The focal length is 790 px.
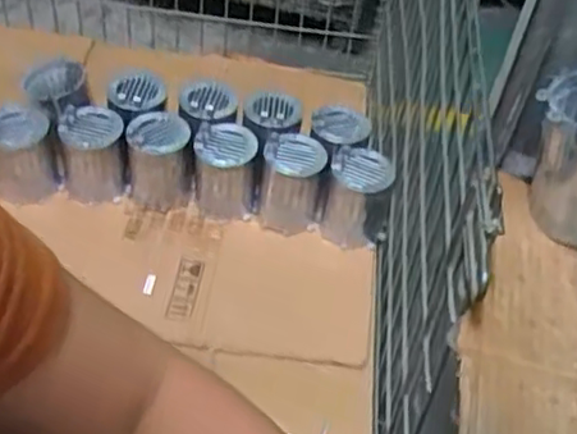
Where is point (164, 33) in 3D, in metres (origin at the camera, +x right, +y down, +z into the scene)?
(-0.307, -0.453, 1.938)

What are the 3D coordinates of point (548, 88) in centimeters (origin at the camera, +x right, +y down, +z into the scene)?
(19.9, -9.8, 59.5)

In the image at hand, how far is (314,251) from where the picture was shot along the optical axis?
1.178 meters

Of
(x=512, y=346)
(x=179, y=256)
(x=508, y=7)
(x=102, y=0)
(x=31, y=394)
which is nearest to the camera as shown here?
(x=31, y=394)

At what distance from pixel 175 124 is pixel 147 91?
0.259 ft

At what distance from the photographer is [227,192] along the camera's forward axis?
1.116m

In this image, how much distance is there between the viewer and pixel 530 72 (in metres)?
0.618

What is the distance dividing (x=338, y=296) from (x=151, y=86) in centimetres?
42.0

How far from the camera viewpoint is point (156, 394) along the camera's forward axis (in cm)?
41.4

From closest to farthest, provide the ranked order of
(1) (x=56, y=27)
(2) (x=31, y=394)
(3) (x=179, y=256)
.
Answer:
(2) (x=31, y=394) < (3) (x=179, y=256) < (1) (x=56, y=27)

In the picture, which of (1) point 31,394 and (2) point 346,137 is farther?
(2) point 346,137

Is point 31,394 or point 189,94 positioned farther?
point 189,94

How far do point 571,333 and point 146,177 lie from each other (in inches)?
26.23

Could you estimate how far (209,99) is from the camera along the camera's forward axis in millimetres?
1130

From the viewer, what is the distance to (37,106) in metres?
1.099

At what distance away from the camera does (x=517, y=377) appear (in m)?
0.530

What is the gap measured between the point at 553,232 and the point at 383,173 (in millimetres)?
440

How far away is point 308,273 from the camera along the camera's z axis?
3.966 ft

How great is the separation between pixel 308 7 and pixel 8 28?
0.708m

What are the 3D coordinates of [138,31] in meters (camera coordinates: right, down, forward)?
(-0.353, -0.437, 1.845)

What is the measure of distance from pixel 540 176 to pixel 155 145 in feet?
1.879

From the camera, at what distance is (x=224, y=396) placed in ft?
1.407

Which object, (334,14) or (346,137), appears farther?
(334,14)
